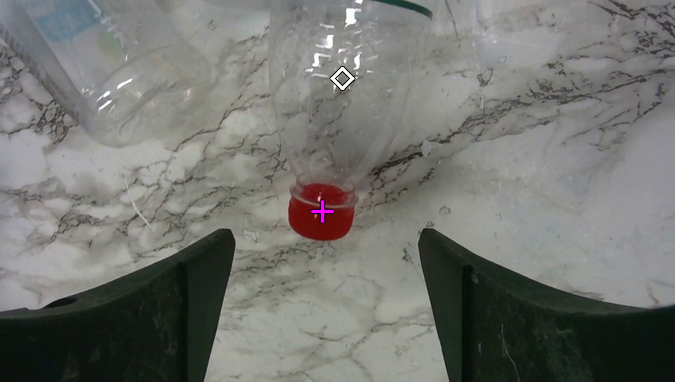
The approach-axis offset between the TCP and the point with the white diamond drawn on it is 7.8 cm.
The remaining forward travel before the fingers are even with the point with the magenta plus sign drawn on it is 1.2 cm.
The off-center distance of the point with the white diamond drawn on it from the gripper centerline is 0.9 cm to the right.
